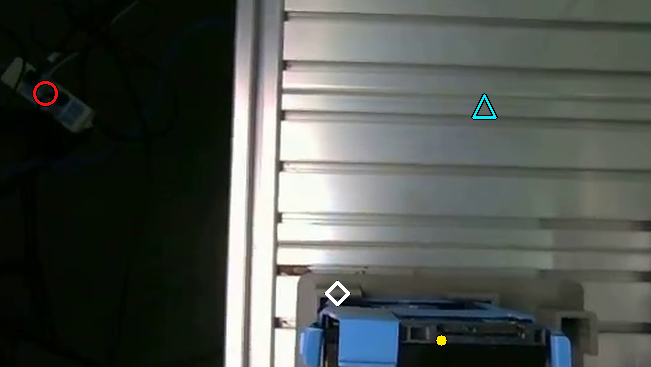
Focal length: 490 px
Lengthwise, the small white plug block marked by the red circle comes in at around 10 inches.
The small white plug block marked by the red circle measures 3 inches across.
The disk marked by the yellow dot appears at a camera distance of 9 inches.
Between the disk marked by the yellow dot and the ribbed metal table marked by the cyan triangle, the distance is 9 inches.
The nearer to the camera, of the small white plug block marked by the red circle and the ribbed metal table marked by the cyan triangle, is the ribbed metal table.
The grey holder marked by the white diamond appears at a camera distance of 13 inches.
